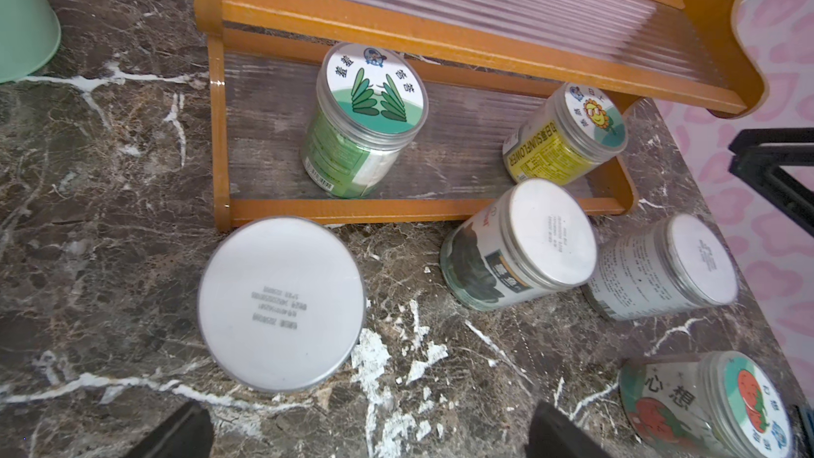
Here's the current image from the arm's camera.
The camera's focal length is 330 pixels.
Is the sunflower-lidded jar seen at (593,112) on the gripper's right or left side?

Looks like right.

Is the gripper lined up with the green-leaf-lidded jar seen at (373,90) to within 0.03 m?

nope

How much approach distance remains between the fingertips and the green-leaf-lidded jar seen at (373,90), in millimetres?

Estimated 188 mm.

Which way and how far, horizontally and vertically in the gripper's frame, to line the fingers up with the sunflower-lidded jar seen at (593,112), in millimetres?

The sideways and vertical offset from the gripper's axis to the sunflower-lidded jar seen at (593,112) is 220 mm to the right and 39 mm up.

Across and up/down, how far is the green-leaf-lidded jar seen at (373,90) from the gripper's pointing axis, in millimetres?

It's 5 mm to the right and 65 mm up.

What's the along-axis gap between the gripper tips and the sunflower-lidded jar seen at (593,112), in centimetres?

27.2 cm.

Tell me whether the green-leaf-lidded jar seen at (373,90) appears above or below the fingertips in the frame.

In the frame, the green-leaf-lidded jar seen at (373,90) is above the fingertips.

